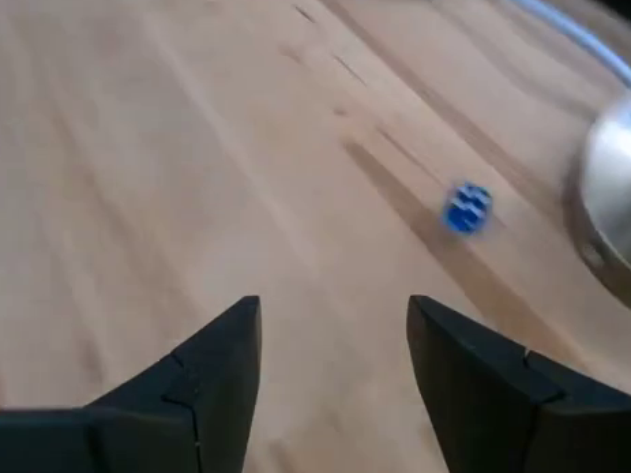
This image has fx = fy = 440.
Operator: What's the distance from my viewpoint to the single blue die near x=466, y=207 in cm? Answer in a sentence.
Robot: Seen from the camera, the single blue die near x=466, y=207 lies at a depth of 17.9 centimetres.
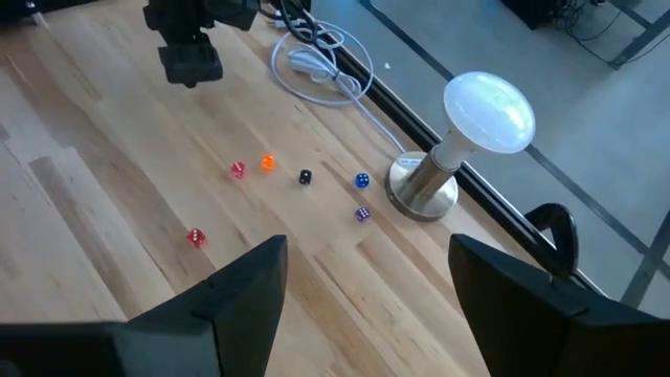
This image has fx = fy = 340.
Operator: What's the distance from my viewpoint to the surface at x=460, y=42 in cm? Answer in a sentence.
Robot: Seen from the camera, the surface at x=460, y=42 lies at a depth of 212.9 centimetres.
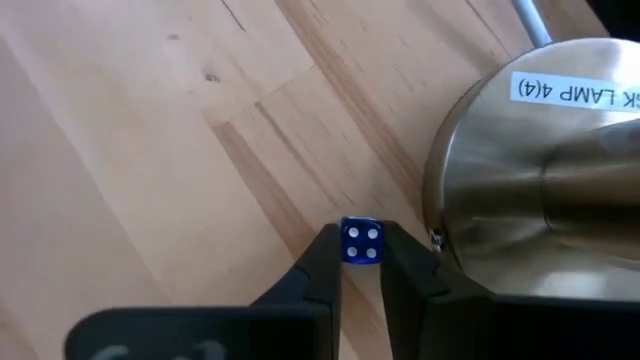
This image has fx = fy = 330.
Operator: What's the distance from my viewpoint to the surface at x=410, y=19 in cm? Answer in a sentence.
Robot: Seen from the camera, the surface at x=410, y=19 lies at a depth of 11.4 centimetres.
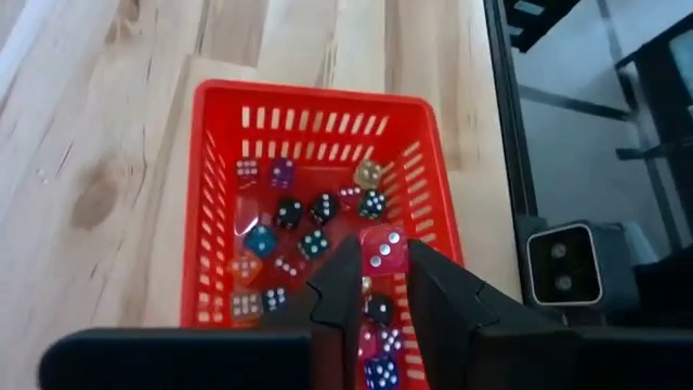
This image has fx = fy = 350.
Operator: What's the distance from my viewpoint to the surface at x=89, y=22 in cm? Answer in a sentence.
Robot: Seen from the camera, the surface at x=89, y=22 lies at a depth of 20.8 centimetres.
